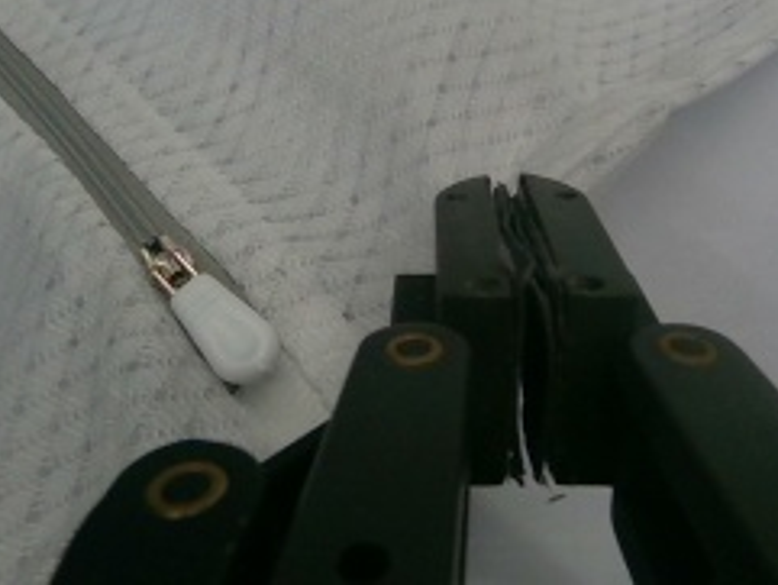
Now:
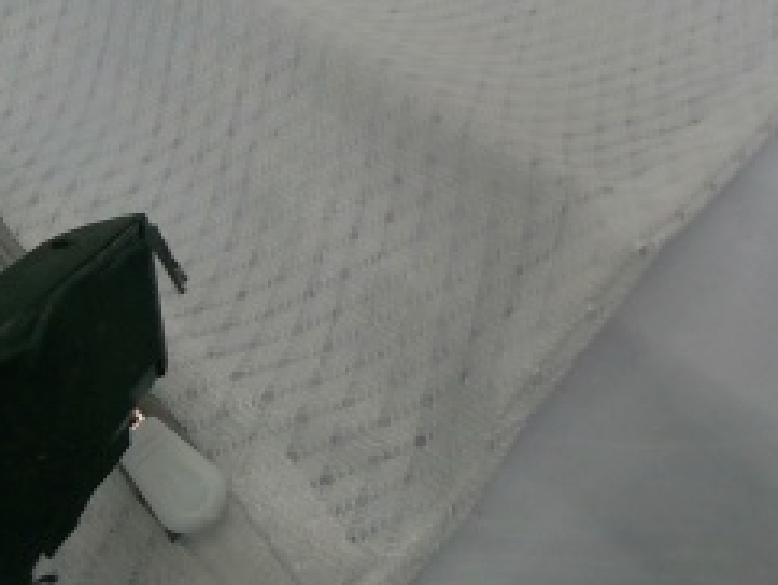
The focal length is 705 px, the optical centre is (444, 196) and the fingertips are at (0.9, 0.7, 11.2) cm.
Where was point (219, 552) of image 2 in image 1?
[273, 404]
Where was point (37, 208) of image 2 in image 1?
[91, 76]
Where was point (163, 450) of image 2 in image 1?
[216, 304]
